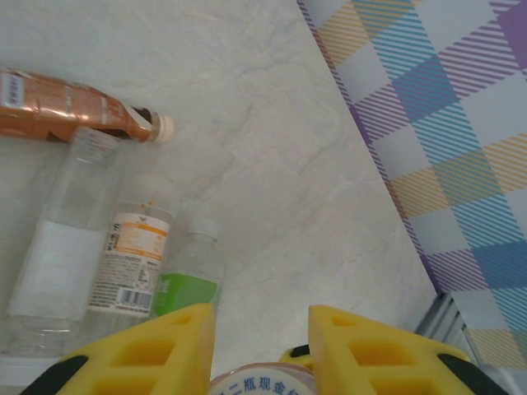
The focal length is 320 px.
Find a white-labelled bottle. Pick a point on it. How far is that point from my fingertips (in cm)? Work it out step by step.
Where the fingertips would meet: at (261, 320), depth ≈ 9.3 cm
White-labelled bottle: at (121, 299), depth ≈ 25.8 cm
Ahead = object depth − fingertip depth = 25.8 − 9.3 = 16.5 cm
Right of the fingertips ≈ -11.1 cm
Down from the fingertips ≈ 4.6 cm
Total distance = √(ahead² + right² + down²) = √(16.5² + (-11.1)² + 4.6²) = 20.4 cm
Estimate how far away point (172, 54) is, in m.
0.42
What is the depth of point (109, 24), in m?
0.38
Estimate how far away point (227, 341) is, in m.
0.36
